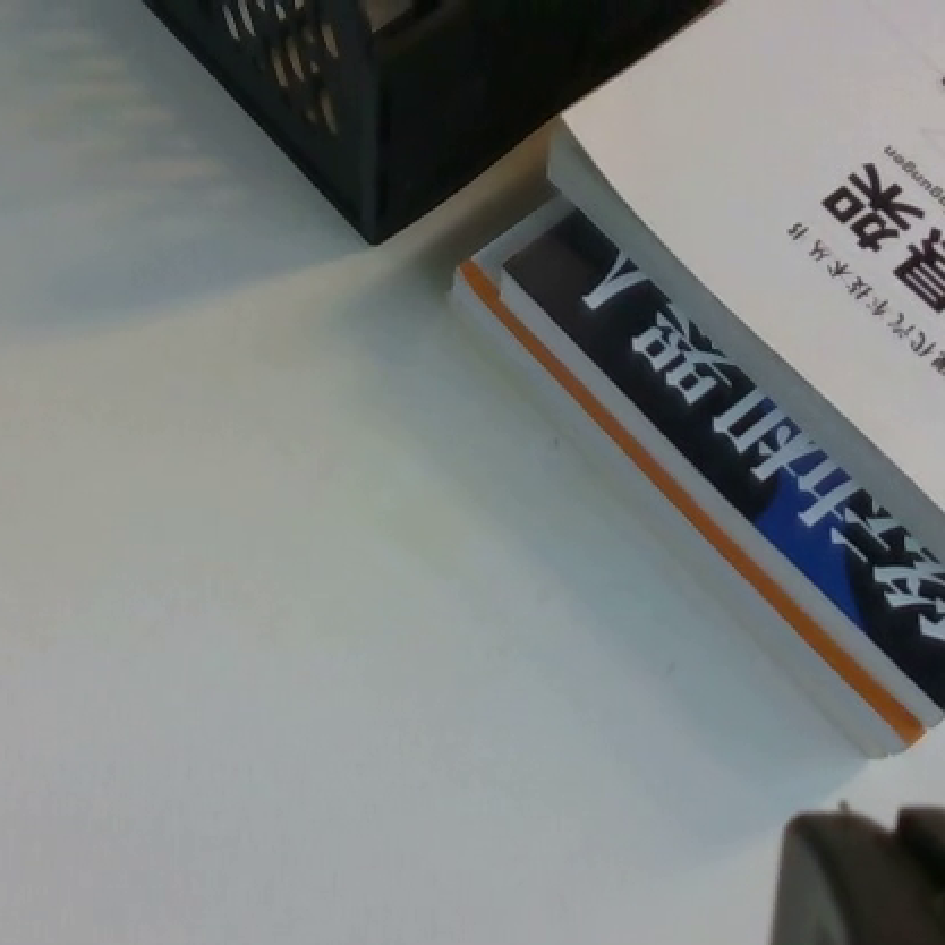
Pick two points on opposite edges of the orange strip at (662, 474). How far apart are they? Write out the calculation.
Physical size: about 18.7 cm
Endpoints: (463, 268), (917, 738)
Apparent size = sqrt((917 - 463)^2 + (738 - 268)^2) = 653 px
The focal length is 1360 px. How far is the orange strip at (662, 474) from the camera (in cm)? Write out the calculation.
Distance = focal length * physical size / apparent size = 1360 * 18.7 / 653 = 38.9 cm
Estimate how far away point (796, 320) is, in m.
0.367
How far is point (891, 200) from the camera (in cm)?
38.0
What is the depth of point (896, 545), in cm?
37.6
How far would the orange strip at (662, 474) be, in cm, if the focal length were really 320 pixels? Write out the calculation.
Distance = focal length * physical size / apparent size = 320 * 18.7 / 653 = 9.2 cm
